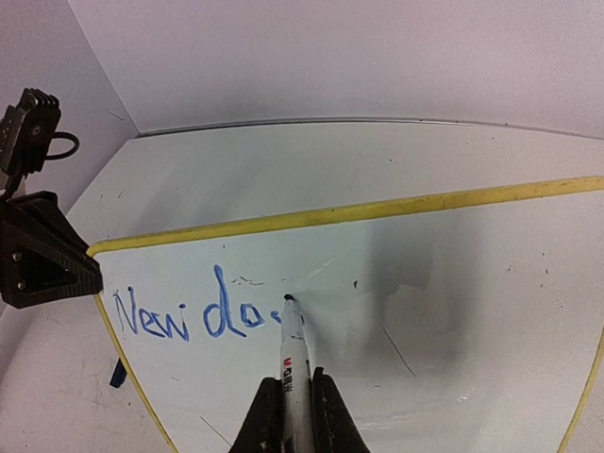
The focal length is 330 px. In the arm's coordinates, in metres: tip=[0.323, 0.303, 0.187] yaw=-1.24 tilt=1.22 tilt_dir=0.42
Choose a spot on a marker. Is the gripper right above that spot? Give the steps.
Marker: at (294, 354)
Spot straight below the gripper: (355, 441)
Gap right in the picture ≈ -0.001 m
Gap up in the picture ≈ 0.011 m
Picture right, in the arm's axes = (cos(yaw), sin(yaw)) = (cos(-1.24), sin(-1.24)) = (0.325, -0.946)
Picture up, in the arm's axes = (-sin(yaw), cos(yaw)) = (0.946, 0.325)
Move = gap right × picture right + gap up × picture up = -0.001 × (0.325, -0.946) + 0.011 × (0.946, 0.325) = (0.010, 0.005) m
Goal = tip + move = (0.323, 0.303) + (0.010, 0.005) = (0.333, 0.308) m
Distance to move = √(0.010² + 0.005²) = 0.011 m
Lined up (within 0.02 m)? 0.011 < 0.02, so yes
